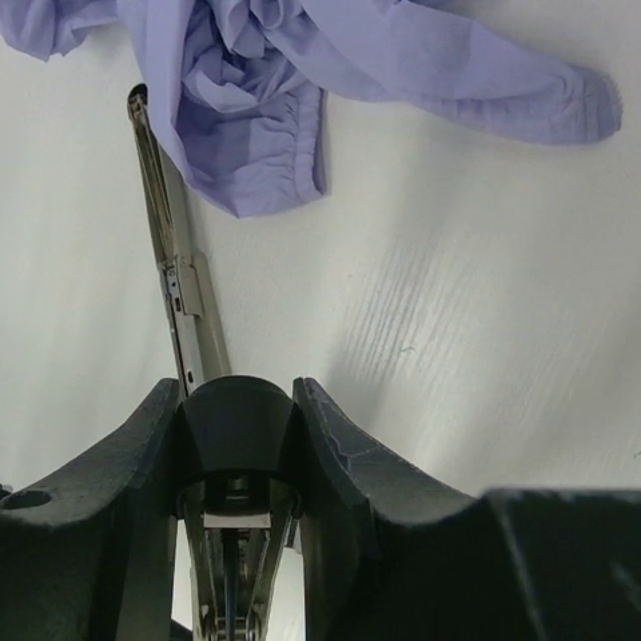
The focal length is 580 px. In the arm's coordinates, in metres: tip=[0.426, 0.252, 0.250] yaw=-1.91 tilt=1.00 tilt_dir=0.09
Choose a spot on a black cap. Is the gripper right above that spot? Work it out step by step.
Black cap: at (237, 421)
Where the gripper would land: (455, 345)
Gap right in the image ≈ 0.011 m, ignoring height (the point only appears left of the landing spot because of the viewpoint)
Gap up in the image ≈ -0.005 m
Image right, in the arm's axes = (cos(yaw), sin(yaw)) = (cos(-1.91), sin(-1.91)) = (-0.333, -0.943)
Image up, in the arm's axes = (-sin(yaw), cos(yaw)) = (0.943, -0.333)
Move = gap right * image right + gap up * image up = 0.011 * (-0.333, -0.943) + (-0.005) * (0.943, -0.333) = (-0.008, -0.009) m
Target = tip + move = (0.426, 0.252) + (-0.008, -0.009) = (0.418, 0.243) m
Distance to move = sqrt((-0.008)^2 + (-0.009)^2) = 0.012 m
Lined up (within 0.02 m)? 0.012 < 0.02, so yes
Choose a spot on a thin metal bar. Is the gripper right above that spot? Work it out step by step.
Thin metal bar: at (170, 254)
Where the gripper would land: (455, 345)
Gap right in the image ≈ -0.206 m
Gap up in the image ≈ 0.063 m
Image right, in the arm's axes = (cos(yaw), sin(yaw)) = (cos(-1.91), sin(-1.91)) = (-0.333, -0.943)
Image up, in the arm's axes = (-sin(yaw), cos(yaw)) = (0.943, -0.333)
Move = gap right * image right + gap up * image up = -0.206 * (-0.333, -0.943) + 0.063 * (0.943, -0.333) = (0.128, 0.173) m
Target = tip + move = (0.426, 0.252) + (0.128, 0.173) = (0.554, 0.425) m
Distance to move = sqrt(0.128^2 + 0.173^2) = 0.215 m
Lined up (within 0.02 m)? 0.215 >= 0.02, so no
